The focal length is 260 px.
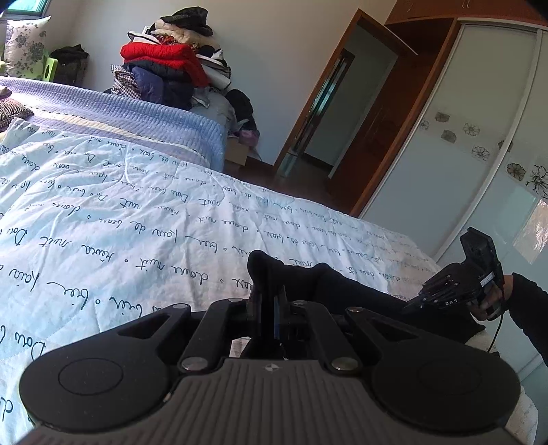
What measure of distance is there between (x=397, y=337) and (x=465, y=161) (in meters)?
1.46

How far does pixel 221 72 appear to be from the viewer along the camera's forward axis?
1771 millimetres

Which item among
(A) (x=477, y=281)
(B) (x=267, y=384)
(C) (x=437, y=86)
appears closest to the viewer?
(B) (x=267, y=384)

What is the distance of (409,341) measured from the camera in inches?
2.56

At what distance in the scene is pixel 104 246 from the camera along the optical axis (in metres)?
0.26

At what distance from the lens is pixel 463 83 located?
1.07 metres

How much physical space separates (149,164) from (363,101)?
3.88 meters

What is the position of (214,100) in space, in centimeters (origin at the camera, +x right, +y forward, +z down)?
(-44.5, 181.5, -102.7)

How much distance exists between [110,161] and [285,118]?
90.15 inches

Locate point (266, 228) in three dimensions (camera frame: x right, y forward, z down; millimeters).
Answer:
(-7, 481, -1)

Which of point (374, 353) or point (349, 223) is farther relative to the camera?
point (349, 223)

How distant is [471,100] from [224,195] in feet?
5.08

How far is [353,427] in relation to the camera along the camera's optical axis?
3.8cm

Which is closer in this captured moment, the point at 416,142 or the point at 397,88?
the point at 416,142

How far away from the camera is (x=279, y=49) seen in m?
1.97

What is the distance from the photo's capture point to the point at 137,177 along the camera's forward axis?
1.415ft

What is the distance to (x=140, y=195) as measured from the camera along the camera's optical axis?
386 mm

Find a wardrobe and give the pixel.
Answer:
[480, 137]
